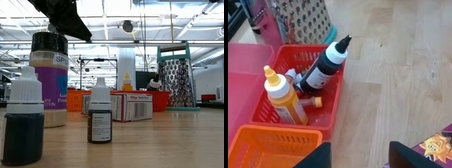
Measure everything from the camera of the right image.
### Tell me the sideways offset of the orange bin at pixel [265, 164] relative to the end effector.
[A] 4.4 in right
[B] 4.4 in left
B

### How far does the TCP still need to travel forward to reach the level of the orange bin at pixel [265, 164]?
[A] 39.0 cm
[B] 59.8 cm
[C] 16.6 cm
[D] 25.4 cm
C

